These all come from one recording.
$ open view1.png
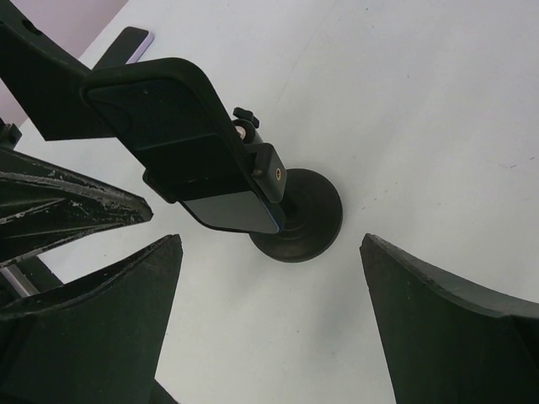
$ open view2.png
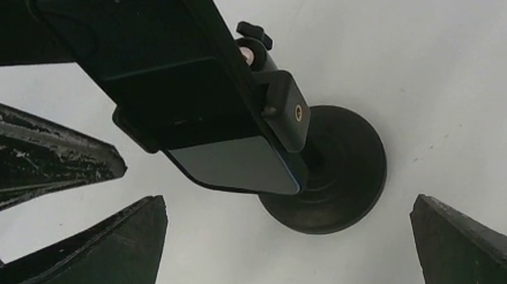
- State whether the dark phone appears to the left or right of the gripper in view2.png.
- Left.
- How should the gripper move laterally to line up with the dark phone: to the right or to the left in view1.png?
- Left.
